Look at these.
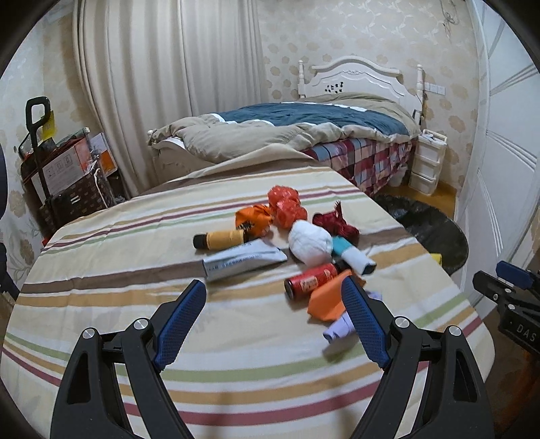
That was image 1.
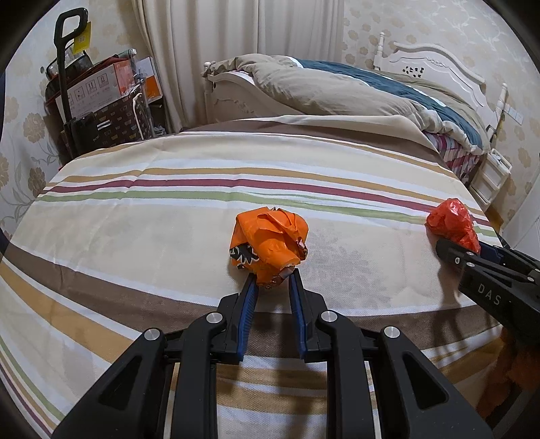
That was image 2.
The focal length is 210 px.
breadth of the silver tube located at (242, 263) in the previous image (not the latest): 31 mm
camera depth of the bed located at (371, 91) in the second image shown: 363 mm
